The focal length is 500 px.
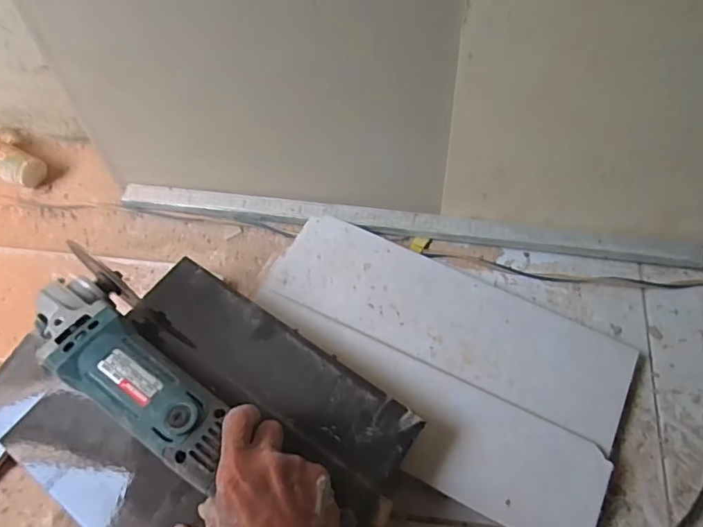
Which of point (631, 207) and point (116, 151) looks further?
point (116, 151)

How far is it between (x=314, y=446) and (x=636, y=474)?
0.32m

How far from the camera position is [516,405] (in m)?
0.48

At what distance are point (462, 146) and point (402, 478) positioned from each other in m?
0.35

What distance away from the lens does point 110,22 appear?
1.755 ft

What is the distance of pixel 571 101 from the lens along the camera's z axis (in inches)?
18.78

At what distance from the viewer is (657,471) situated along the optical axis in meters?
0.48

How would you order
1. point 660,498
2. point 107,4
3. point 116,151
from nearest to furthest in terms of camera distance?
1. point 660,498
2. point 107,4
3. point 116,151

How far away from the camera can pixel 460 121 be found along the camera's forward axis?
0.51 metres

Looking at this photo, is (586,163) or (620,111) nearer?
(620,111)

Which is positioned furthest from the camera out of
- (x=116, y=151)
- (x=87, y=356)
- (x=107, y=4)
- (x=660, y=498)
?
(x=116, y=151)

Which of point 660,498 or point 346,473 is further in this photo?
point 660,498

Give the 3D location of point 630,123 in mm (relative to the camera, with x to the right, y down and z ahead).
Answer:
(280, -140, 481)

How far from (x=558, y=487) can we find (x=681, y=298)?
281mm

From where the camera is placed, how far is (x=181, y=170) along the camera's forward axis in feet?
2.19

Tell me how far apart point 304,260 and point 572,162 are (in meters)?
0.32

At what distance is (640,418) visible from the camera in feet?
1.66

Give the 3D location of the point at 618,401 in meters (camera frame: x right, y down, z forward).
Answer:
(0.273, 0.141, 0.491)

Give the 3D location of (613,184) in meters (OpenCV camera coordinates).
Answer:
(0.290, -0.088, 0.533)

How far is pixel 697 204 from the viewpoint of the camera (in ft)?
1.74

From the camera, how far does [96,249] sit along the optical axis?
25.61 inches

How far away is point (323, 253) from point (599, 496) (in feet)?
1.24

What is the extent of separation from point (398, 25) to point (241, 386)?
1.177 feet
